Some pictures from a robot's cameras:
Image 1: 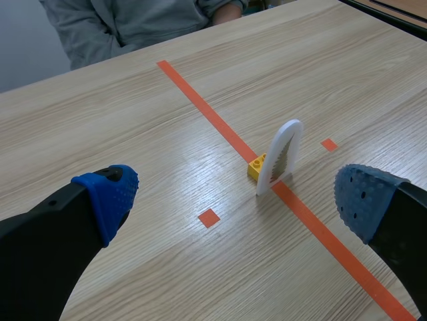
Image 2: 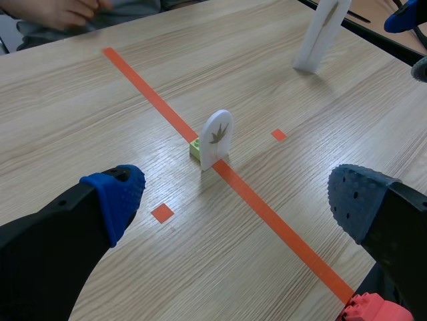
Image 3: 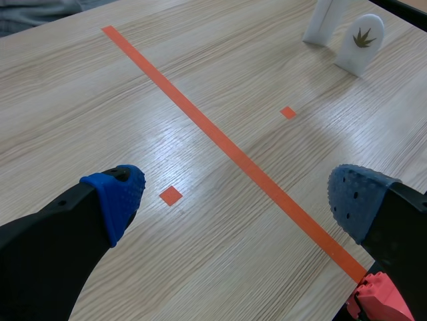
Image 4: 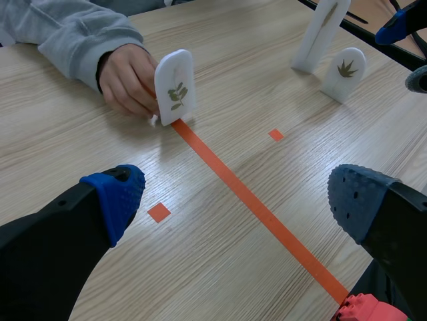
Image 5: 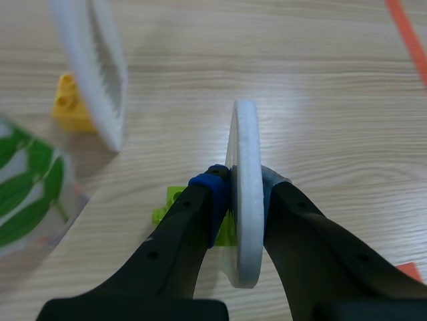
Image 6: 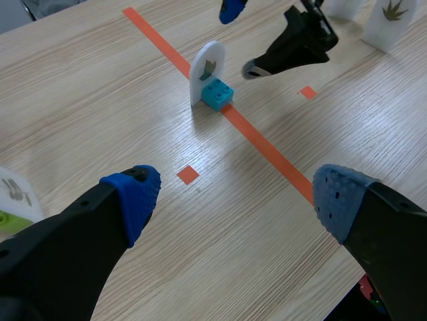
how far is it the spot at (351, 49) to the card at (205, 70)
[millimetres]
259

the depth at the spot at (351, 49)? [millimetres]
420

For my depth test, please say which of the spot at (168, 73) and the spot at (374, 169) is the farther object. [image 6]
spot at (168, 73)

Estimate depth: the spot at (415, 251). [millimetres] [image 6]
72

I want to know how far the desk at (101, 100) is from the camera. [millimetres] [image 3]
368

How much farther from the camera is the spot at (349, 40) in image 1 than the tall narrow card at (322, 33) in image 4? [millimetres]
106

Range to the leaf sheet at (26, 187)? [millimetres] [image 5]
98

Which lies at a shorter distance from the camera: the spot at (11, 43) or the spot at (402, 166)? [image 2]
spot at (402, 166)

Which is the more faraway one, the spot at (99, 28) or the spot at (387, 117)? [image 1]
spot at (99, 28)

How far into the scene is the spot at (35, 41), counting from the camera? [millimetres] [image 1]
790

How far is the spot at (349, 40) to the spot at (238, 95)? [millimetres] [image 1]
308

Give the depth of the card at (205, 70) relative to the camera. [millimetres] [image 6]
328

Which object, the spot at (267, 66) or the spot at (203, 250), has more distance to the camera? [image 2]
spot at (267, 66)

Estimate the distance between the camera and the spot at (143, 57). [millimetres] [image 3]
419

